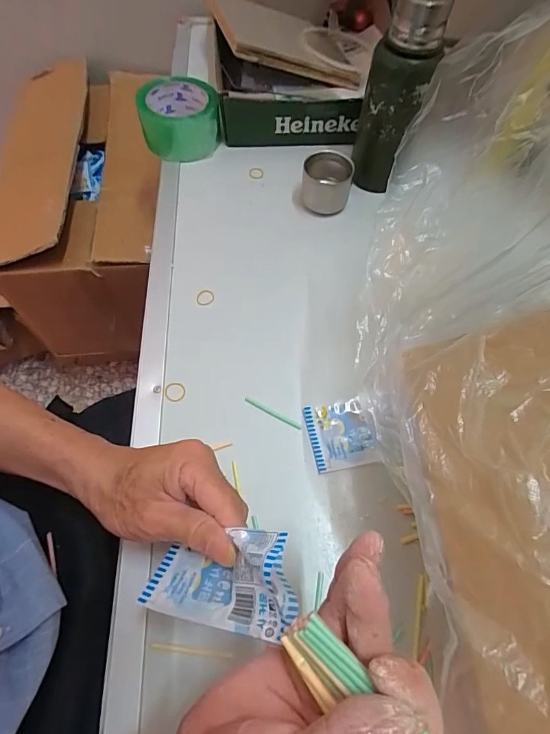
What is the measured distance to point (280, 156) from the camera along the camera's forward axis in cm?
55.8

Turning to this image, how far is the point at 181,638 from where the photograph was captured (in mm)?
303

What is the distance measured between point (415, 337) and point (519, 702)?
20.6 centimetres

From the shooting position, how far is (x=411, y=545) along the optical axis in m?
0.34

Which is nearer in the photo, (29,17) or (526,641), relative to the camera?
(526,641)

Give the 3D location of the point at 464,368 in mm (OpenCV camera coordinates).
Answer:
(110, 1, 233)

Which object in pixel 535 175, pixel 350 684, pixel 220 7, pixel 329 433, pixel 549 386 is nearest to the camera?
pixel 350 684

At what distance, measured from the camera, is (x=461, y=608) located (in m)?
0.21

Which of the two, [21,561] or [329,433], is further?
[329,433]

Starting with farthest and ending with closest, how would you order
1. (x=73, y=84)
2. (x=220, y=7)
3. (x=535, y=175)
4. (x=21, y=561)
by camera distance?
(x=73, y=84) > (x=220, y=7) > (x=21, y=561) > (x=535, y=175)

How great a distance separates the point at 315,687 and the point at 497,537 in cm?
11.0

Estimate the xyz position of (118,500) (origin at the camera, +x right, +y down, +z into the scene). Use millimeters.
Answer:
(-104, 88, 266)

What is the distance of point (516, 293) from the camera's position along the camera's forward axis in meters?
0.26

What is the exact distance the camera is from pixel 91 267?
0.63 meters

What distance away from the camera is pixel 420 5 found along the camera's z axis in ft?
1.24

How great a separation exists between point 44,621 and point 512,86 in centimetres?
45.2

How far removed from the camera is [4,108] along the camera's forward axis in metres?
0.89

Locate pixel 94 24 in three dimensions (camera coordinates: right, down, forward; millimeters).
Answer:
(-282, -535, 629)

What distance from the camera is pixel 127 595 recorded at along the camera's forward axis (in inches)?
12.53

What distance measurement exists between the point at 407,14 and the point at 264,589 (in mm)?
511

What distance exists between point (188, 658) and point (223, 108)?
0.58 meters

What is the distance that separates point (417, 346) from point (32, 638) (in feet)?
1.06

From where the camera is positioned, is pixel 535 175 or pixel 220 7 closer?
pixel 535 175
